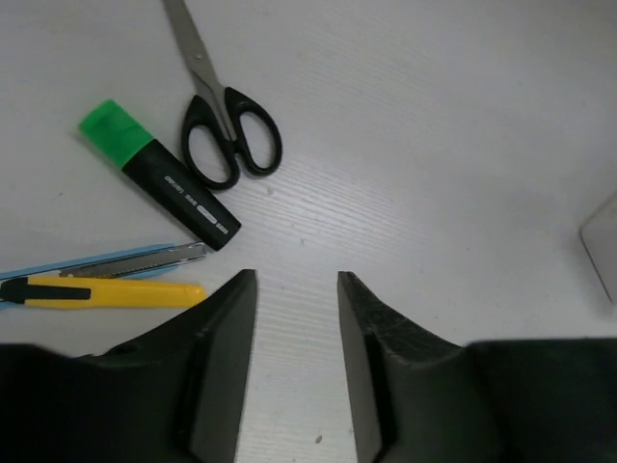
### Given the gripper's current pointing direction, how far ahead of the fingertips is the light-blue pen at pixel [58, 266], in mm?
36 mm

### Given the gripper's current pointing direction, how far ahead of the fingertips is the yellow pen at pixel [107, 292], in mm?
23 mm

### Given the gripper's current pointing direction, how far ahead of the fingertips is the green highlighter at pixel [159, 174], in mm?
82 mm

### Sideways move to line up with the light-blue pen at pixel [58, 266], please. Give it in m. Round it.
left by 0.13 m

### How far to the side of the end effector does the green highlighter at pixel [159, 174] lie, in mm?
left by 81 mm

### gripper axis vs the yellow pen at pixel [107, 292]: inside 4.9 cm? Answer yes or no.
no

